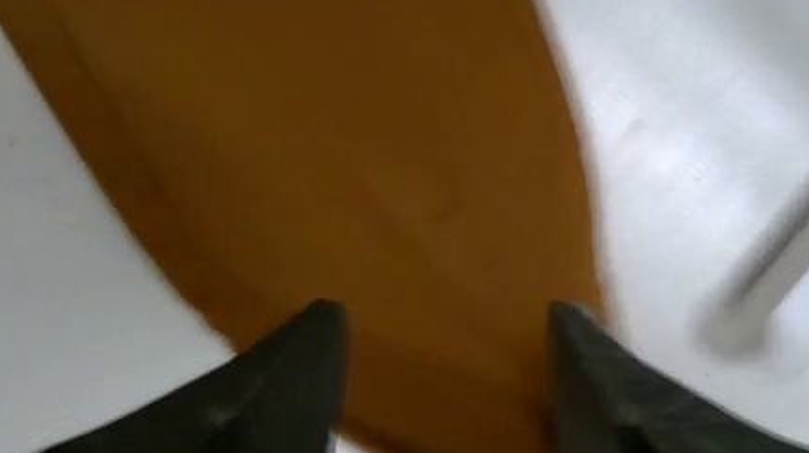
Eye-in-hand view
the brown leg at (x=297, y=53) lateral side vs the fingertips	left
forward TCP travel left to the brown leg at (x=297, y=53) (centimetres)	14
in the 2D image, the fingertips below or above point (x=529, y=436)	above
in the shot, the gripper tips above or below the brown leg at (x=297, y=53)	below
